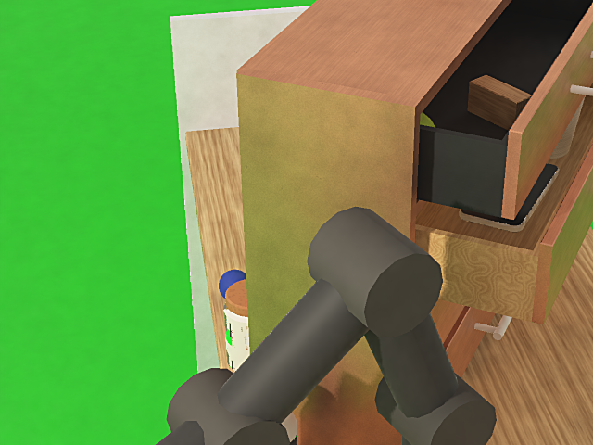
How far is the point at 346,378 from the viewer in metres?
1.277

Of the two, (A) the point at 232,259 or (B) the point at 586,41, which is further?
(A) the point at 232,259

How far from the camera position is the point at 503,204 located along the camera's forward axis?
111.3 cm

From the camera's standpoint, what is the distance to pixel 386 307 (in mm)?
999

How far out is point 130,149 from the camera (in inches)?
132.88

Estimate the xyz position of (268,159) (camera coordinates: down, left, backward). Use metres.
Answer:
(-0.061, 0.027, -1.175)

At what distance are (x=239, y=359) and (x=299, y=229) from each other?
0.305m

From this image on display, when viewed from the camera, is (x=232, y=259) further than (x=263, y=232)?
Yes

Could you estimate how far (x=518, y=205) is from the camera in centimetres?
112.1

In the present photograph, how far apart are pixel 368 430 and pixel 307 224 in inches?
10.00

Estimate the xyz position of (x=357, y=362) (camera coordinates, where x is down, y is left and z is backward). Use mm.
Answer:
(146, -63, -1259)

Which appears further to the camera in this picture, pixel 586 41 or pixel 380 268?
pixel 586 41

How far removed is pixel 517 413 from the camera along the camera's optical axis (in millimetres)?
1405

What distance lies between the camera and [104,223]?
3.051m

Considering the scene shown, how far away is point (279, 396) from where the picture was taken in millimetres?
1055

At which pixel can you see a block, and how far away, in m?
(496, 101), 1.259 m

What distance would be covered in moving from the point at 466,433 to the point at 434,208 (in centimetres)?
29.4

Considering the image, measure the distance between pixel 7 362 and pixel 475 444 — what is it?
1.635 metres
